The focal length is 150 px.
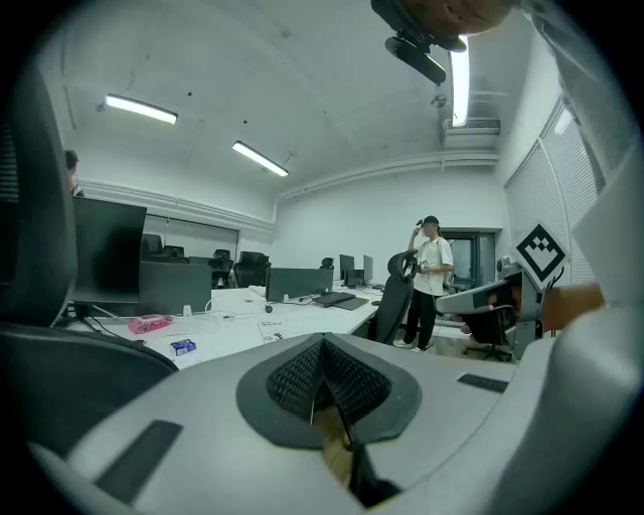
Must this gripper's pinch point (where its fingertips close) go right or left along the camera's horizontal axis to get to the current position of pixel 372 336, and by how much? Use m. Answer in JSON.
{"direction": "right", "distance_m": 0.323}

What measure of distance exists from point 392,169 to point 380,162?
0.835 ft

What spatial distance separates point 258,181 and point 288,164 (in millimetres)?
969

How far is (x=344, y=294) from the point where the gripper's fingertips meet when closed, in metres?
1.25

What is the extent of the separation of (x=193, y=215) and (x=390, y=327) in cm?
382.1

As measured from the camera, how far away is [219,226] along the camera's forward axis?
3328mm

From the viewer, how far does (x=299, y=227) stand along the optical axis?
3.80 metres

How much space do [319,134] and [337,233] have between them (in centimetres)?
198.8

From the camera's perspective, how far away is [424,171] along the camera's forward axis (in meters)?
2.28

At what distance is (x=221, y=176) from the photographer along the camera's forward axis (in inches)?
109.33

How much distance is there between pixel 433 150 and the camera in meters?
2.17

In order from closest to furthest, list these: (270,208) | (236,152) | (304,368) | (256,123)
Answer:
(304,368), (256,123), (236,152), (270,208)

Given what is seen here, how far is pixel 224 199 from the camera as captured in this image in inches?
114.88

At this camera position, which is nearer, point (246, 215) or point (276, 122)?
point (276, 122)

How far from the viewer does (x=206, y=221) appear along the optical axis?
2975 millimetres

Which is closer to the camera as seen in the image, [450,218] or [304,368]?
[304,368]

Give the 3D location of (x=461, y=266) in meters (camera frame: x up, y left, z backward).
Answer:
(-0.112, -2.388, -2.052)

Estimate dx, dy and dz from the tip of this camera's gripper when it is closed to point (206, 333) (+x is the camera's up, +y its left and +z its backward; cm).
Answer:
(-23.5, 45.2, -36.6)

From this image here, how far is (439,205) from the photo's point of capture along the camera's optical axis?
214.6cm

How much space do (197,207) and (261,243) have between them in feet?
6.43

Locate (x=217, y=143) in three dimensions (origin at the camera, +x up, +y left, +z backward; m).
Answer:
(2.305, 2.040, -2.233)

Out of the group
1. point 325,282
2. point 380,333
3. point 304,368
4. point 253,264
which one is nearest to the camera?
point 304,368

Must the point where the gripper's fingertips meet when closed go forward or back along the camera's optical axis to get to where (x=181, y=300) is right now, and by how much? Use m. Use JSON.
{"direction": "forward", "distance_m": 0.451}

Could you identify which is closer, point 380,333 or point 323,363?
point 323,363

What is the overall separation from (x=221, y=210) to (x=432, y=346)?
4498 millimetres

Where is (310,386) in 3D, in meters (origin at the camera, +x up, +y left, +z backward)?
(-0.083, 0.007, -0.082)

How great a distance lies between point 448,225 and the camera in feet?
6.76
